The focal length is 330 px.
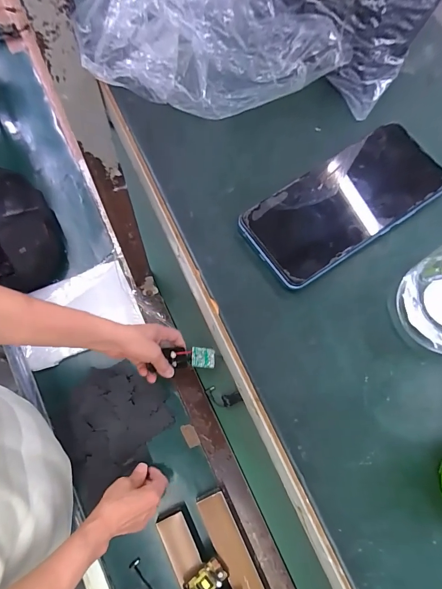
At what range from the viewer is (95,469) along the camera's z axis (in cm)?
56.9

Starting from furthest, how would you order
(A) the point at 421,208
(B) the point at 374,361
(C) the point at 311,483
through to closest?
(A) the point at 421,208 > (B) the point at 374,361 > (C) the point at 311,483

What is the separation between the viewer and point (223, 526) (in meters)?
0.514

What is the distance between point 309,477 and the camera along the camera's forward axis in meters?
0.206

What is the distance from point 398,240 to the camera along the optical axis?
0.289m

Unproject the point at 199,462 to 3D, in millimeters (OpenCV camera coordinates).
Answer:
(-44, 344, 610)

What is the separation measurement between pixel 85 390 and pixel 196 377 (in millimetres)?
225

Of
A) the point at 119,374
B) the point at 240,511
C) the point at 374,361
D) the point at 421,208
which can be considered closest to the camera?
the point at 374,361

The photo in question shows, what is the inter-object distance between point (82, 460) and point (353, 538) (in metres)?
0.546

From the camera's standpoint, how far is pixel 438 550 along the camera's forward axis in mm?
194

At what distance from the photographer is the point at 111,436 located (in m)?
0.595

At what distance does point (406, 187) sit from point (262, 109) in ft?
0.430

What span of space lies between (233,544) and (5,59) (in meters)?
1.338

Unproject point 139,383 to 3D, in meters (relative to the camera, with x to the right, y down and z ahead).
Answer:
(-0.170, 0.190, 0.650)

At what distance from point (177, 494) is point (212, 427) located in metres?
0.149

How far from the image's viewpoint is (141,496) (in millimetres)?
468

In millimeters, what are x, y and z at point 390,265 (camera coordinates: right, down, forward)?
(130, -16, 280)

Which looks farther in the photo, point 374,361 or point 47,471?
point 47,471

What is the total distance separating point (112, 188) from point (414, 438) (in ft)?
1.479

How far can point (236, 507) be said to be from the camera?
571 mm

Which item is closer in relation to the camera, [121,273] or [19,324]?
[19,324]

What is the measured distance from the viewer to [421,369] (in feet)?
0.801

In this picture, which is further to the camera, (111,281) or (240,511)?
(111,281)
